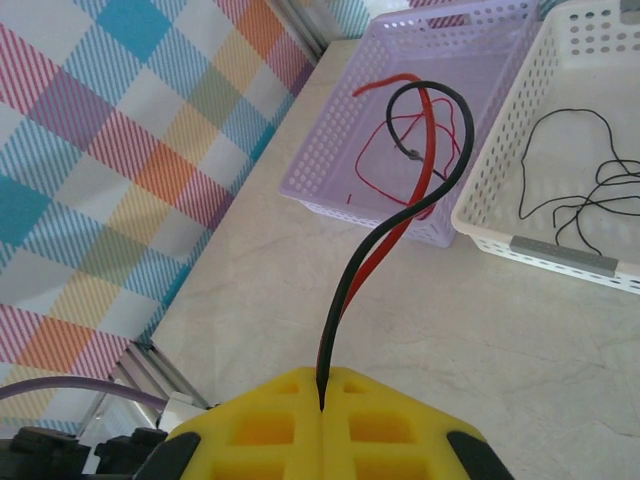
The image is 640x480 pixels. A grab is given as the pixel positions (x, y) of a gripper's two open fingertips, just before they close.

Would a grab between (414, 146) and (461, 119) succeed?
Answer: Yes

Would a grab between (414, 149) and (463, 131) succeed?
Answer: Yes

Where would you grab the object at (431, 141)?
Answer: [[422, 140], [452, 128]]

